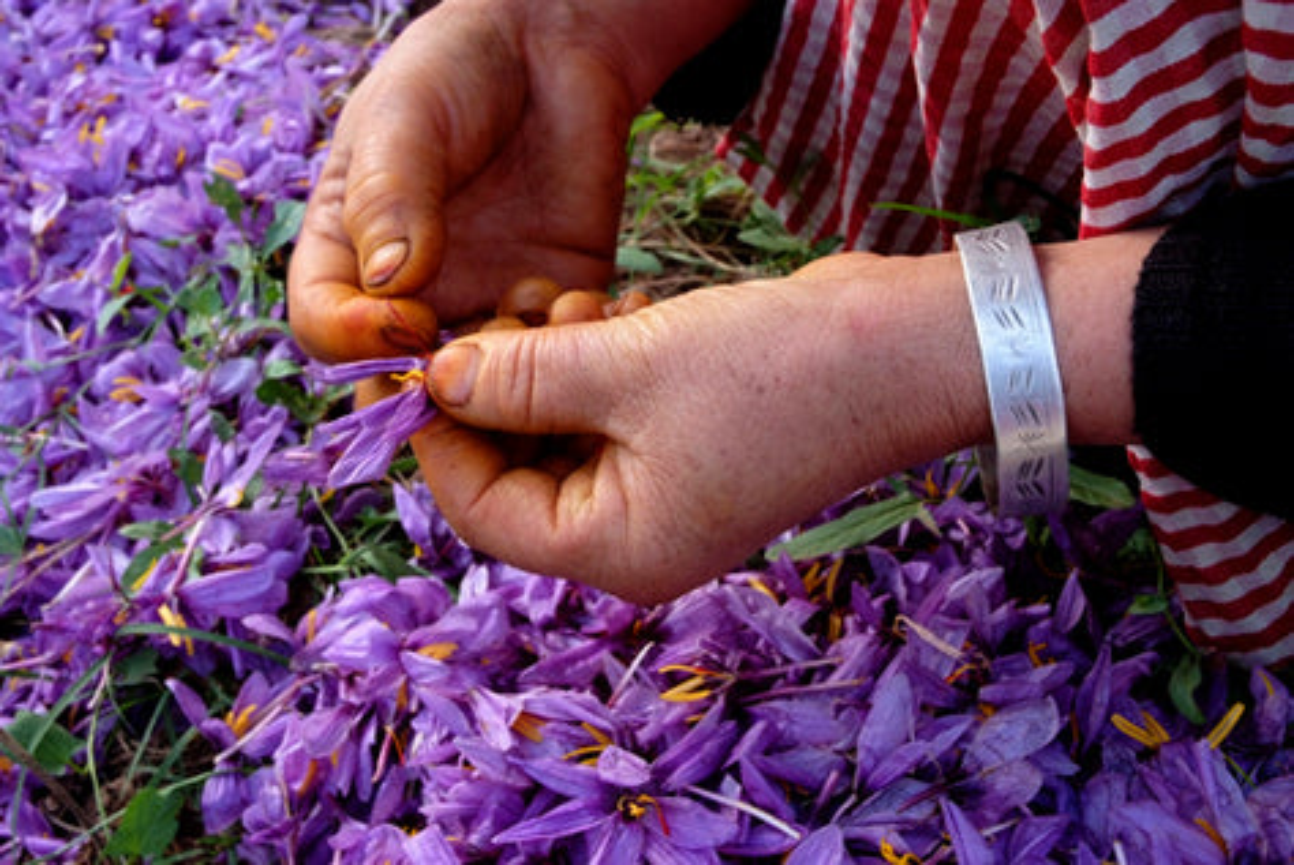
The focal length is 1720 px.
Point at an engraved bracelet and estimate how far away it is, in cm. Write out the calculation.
Location: (1016, 372)
Endpoints: (997, 227), (1036, 511)
Apparent size = sqrt((1036 - 997)^2 + (511 - 227)^2) = 287 px
Real size: about 6.6 cm
Distance = focal length * real size / apparent size = 1720 * 6.6 / 287 = 39.6 cm
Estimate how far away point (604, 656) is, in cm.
45.8
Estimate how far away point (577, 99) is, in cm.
51.9
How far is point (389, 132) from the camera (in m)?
0.46
